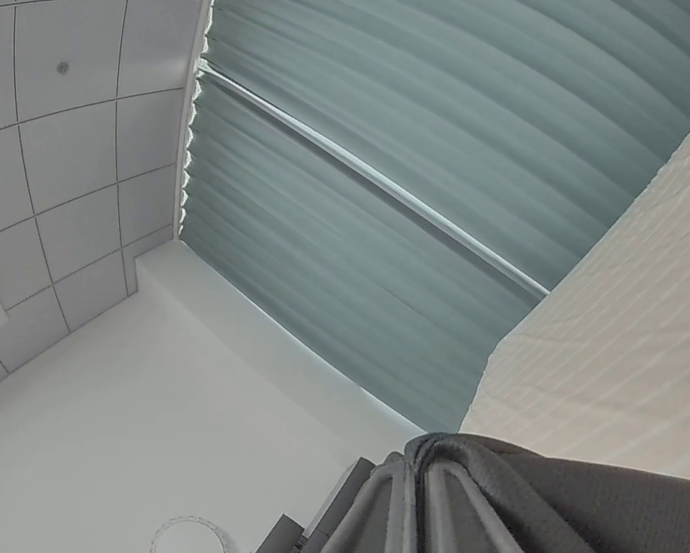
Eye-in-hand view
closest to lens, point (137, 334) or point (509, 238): point (509, 238)
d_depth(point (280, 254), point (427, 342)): 0.36 metres
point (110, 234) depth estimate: 2.58 metres
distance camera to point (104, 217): 2.44 metres
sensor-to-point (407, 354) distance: 2.42 metres
